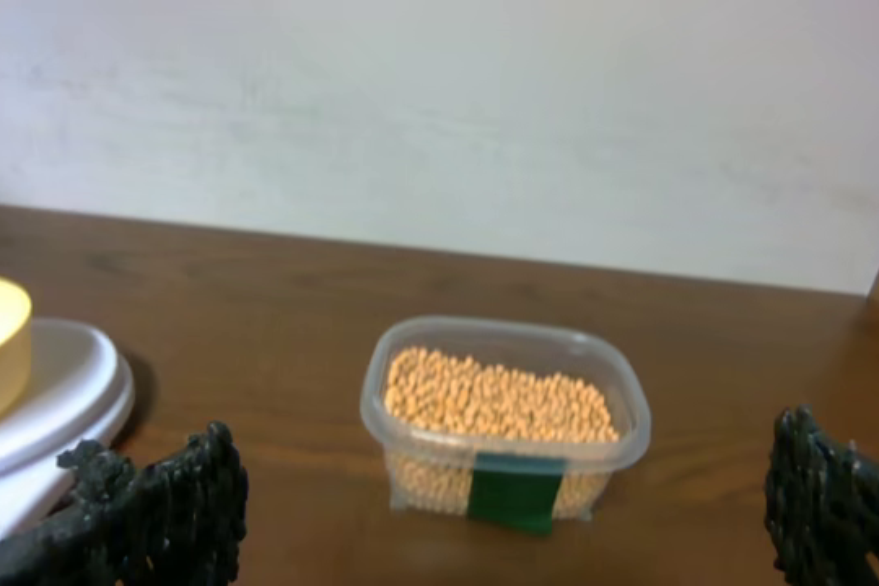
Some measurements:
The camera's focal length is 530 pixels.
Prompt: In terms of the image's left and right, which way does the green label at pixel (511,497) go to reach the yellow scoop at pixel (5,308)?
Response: left

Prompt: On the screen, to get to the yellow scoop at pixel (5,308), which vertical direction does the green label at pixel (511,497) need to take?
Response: up

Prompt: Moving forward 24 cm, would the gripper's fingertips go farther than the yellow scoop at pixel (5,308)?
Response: yes

